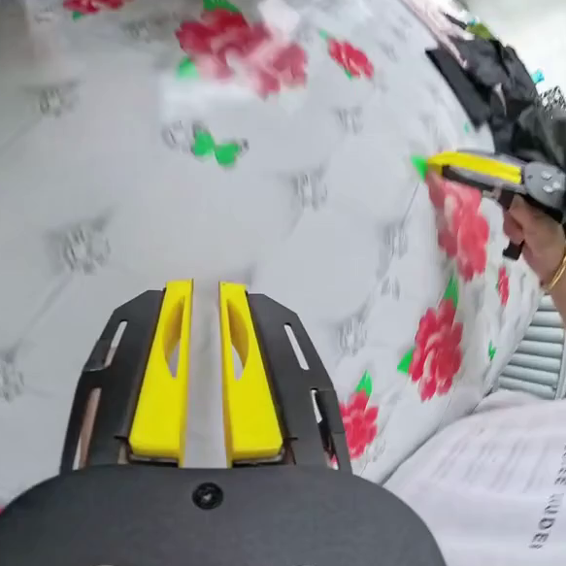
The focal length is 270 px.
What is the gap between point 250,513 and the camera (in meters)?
0.043

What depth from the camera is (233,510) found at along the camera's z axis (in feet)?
0.140

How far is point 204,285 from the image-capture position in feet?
0.523

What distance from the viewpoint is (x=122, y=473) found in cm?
4.2

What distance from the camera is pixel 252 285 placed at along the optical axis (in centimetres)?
17.5

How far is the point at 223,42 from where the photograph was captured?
0.580 ft

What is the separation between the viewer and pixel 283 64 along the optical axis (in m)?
0.201
